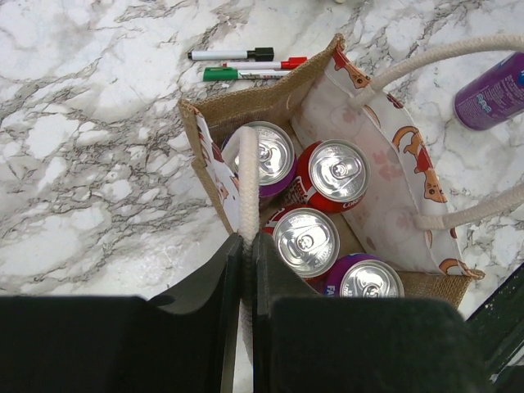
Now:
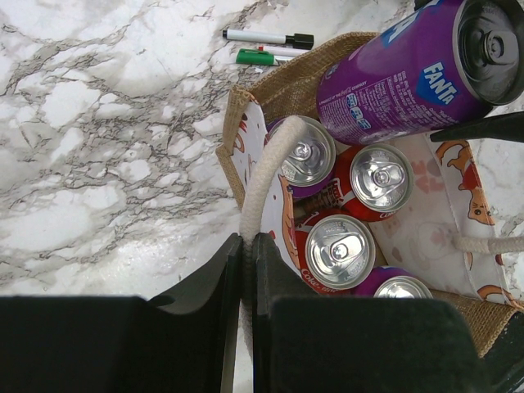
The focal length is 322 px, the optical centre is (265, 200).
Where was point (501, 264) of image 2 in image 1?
[455, 237]
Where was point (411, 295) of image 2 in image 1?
[379, 277]
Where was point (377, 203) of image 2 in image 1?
[338, 194]
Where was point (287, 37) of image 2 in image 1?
[249, 52]
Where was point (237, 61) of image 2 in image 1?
[204, 79]
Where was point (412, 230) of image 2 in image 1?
[380, 217]
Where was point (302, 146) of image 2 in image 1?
[262, 148]
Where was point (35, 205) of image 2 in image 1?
[26, 232]
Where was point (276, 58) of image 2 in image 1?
[240, 72]
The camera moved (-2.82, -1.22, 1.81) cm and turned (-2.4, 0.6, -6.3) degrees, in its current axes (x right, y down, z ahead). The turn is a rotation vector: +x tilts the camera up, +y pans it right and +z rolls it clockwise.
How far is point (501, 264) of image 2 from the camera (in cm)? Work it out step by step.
In image 1: (455, 237)
Lens distortion: small
Corrected for the turn = (455, 237) rotated by (2.4, -0.6, 6.3) degrees = (445, 243)
Disparity in x = 445 - 501 = -56 px
Pixels from centre = 445 - 265 = 180 px
Depth = (focal length * move right - pixels from centre * move ahead) / disparity = (322 * (-2.82) - 180 * 1.81) / (-56) = (-908.04 - 325.8) / (-56) = -1233.84 / (-56) = 22.0 cm
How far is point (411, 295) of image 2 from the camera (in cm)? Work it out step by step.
In image 1: (379, 277)
Lens distortion: small
Corrected for the turn = (379, 277) rotated by (2.4, -0.6, 6.3) degrees = (366, 274)
Disparity in x = 366 - 411 = -45 px
Pixels from centre = 366 - 265 = 101 px
Depth = (focal length * move right - pixels from centre * move ahead) / disparity = (322 * (-2.82) - 101 * 1.81) / (-45) = (-908.04 - 182.81) / (-45) = -1090.85 / (-45) = 24.2 cm
